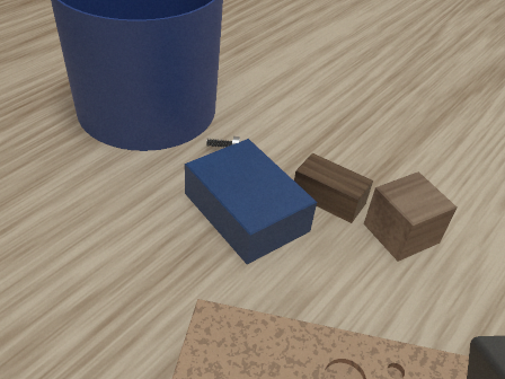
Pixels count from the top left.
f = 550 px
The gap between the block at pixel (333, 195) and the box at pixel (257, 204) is 0.011 m.
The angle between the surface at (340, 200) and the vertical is 0 deg.
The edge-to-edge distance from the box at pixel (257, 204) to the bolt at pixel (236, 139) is 0.013 m.
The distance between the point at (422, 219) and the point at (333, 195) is 0.056 m.
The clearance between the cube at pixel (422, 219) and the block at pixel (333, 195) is 0.006 m.
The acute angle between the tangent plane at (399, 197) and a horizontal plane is 0 deg.
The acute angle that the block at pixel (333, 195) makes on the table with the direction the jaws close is 35 deg.
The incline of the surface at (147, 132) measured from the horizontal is 88 deg.
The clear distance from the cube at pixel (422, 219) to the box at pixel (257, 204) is 0.034 m.
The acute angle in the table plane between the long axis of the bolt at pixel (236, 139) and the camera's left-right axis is 3 deg.
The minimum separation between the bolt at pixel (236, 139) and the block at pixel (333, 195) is 0.048 m.
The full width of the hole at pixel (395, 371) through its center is 0.008 m.
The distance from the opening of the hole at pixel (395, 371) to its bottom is 0.004 m.
